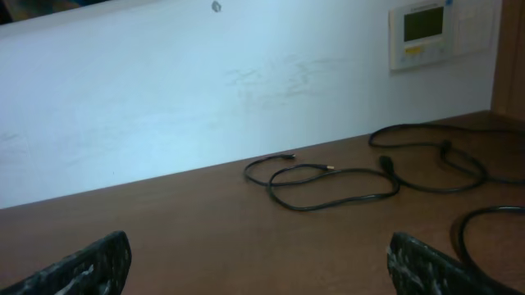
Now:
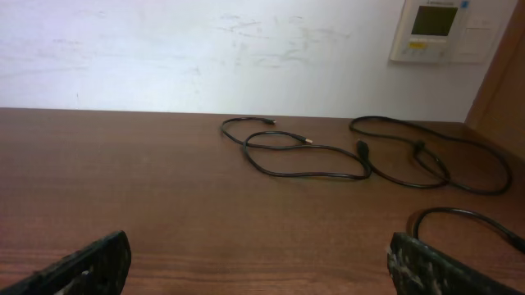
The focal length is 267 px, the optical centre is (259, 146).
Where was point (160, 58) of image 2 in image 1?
[177, 123]
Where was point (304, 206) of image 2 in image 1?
[338, 236]
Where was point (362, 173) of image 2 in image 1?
[390, 189]
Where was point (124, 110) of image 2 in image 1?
[155, 176]
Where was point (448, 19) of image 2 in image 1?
[437, 18]
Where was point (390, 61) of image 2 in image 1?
[391, 71]
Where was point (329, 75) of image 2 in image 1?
[335, 99]
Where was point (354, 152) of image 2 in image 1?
[379, 169]
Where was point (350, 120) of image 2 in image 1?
[368, 136]
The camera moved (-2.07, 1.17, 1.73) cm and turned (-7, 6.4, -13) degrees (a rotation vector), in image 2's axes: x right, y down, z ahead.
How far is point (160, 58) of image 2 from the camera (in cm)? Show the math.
Same point in image 1: (177, 123)
Lens distortion: small
Without the rotation = (177, 123) rotated by (7, -6.4, 13) degrees = (153, 65)
Parallax in x = 153 - 160 = -7 px, too small to triangulate
Depth by eye ~ 55.8 cm
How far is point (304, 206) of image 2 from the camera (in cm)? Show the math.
Same point in image 1: (338, 236)
Lens distortion: small
Without the rotation = (338, 236) rotated by (7, -6.4, 13) degrees = (287, 211)
Parallax in x = 287 - 304 = -17 px
Pixels from centre = 287 - 259 = 28 px
Depth = (focal length * move right - pixels from centre * move ahead) / parallax = (267 * (-2.07) - 28 * 1.73) / (-17) = (-552.69 - 48.44) / (-17) = -601.13 / (-17) = 35.4 cm
